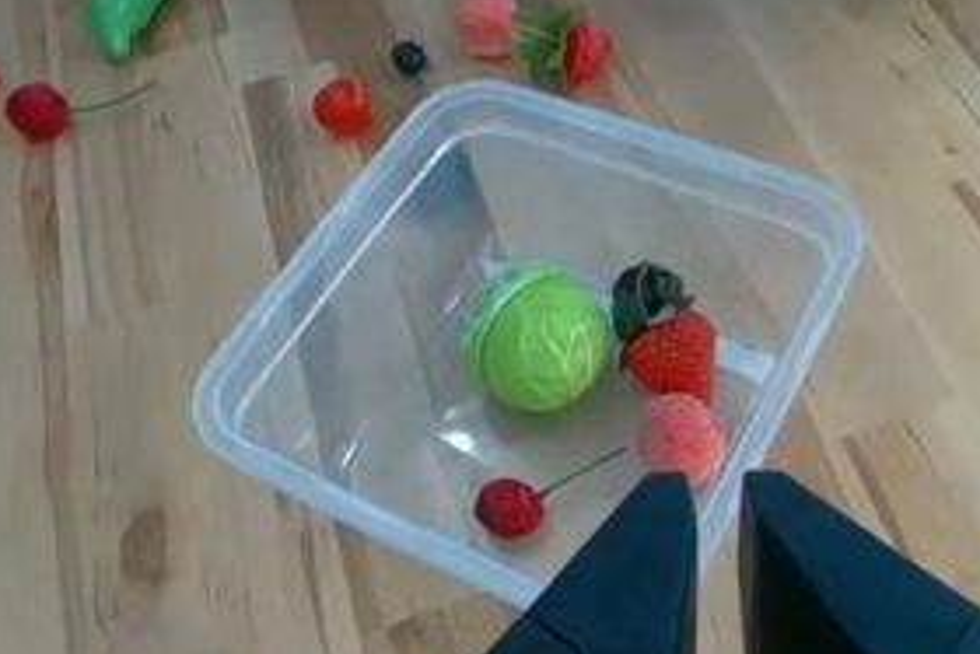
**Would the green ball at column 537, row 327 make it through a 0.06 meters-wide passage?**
Yes.

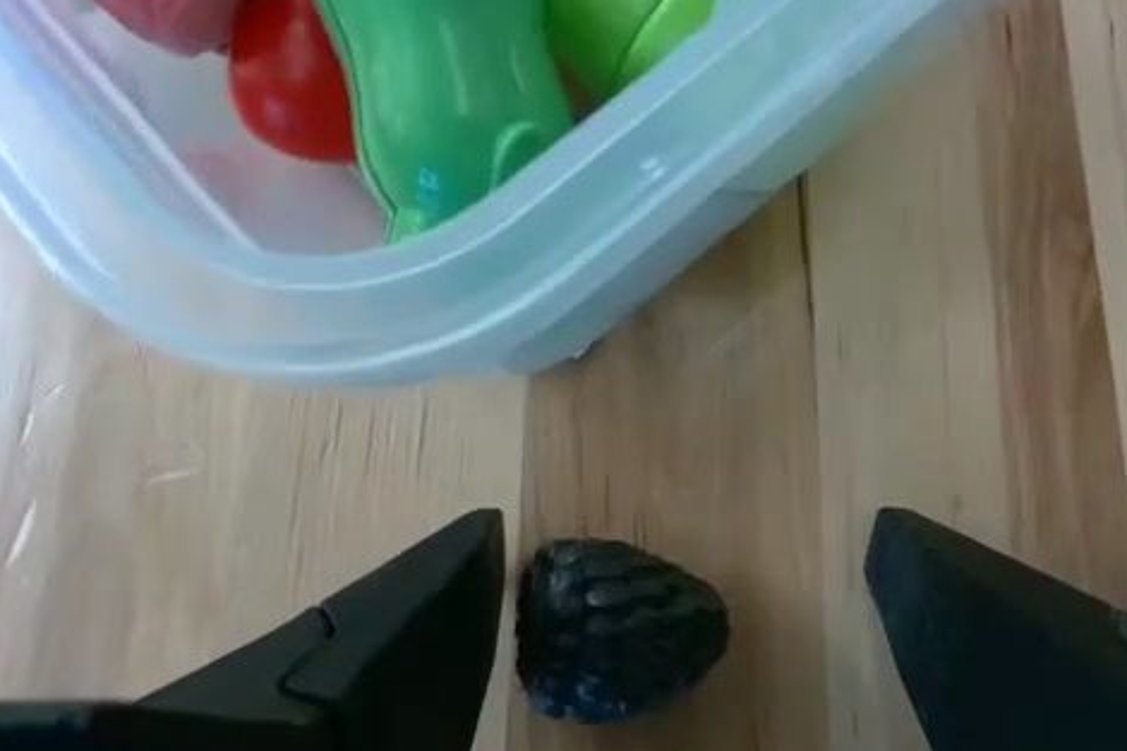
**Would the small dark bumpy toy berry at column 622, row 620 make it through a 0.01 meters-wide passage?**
No.

